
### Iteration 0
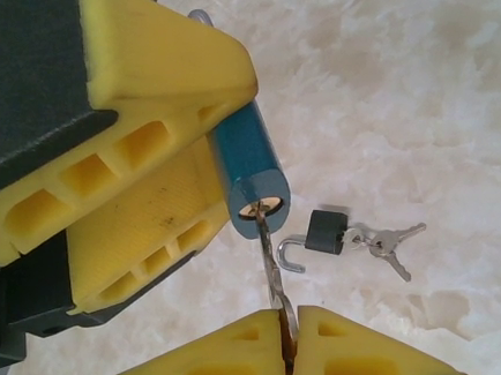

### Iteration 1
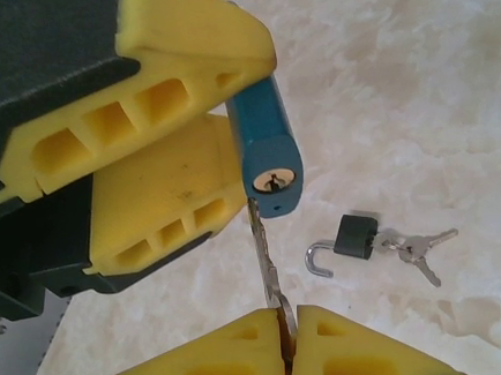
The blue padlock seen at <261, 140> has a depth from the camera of ten centimetres.

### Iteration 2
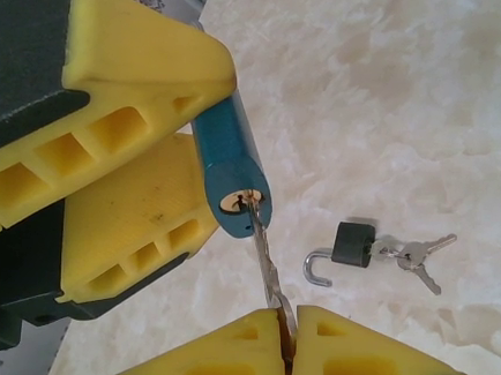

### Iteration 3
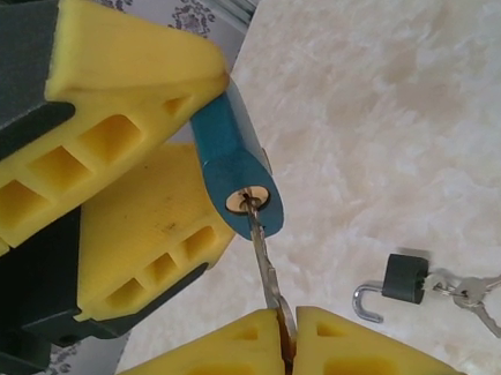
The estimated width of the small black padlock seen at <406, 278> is three centimetres.
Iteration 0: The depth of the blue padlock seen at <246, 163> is ten centimetres.
